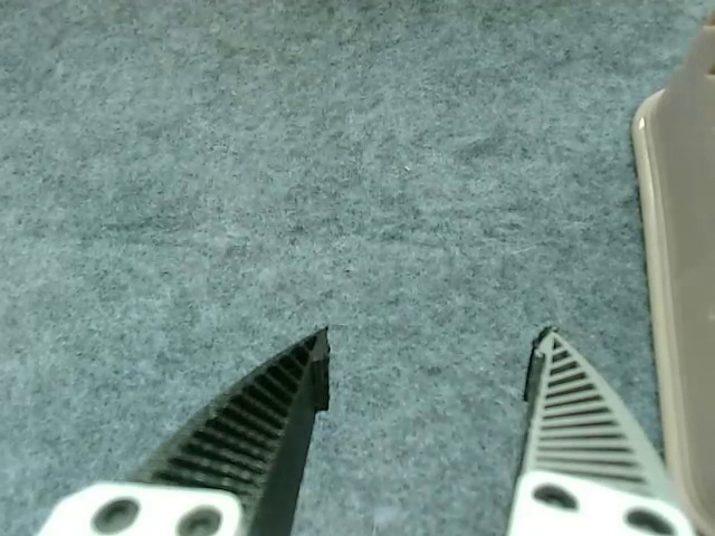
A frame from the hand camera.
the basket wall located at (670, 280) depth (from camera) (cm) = 15.1
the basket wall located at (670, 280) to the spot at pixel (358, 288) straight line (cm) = 9.5
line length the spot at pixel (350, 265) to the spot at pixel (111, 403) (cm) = 9.3
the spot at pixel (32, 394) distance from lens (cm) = 17.6
